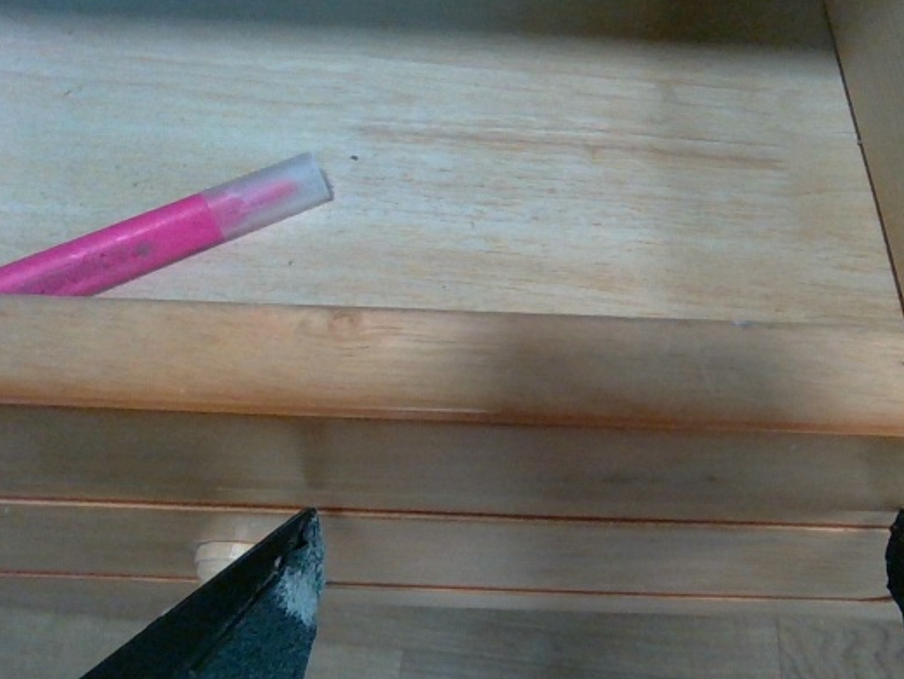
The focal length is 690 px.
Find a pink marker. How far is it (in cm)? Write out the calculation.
Position in the image: (148, 246)
Edges: (146, 211), (166, 265)
Size in pixels = sqrt((166 - 146)**2 + (265 - 211)**2) = 58 px
True size ~ 1.8 cm
Depth = focal length * true size / size in pixels = 690 * 1.8 / 58 = 21.4 cm
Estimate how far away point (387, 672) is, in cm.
42.5
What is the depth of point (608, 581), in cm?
14.3
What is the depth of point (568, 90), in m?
0.245
